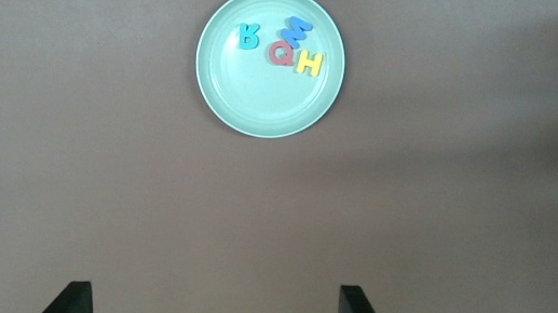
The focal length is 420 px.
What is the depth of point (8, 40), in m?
0.587
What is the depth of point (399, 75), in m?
0.590
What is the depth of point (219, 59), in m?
0.580
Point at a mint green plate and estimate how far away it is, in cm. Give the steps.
Location: (264, 99)
Endpoints: (196, 62), (343, 62)
Span in pixels = 343 - 196 = 147 px
Real span ≈ 19.9 cm
Distance = focal length × real span / span in pixels = 420 × 19.9 / 147 = 56.9 cm
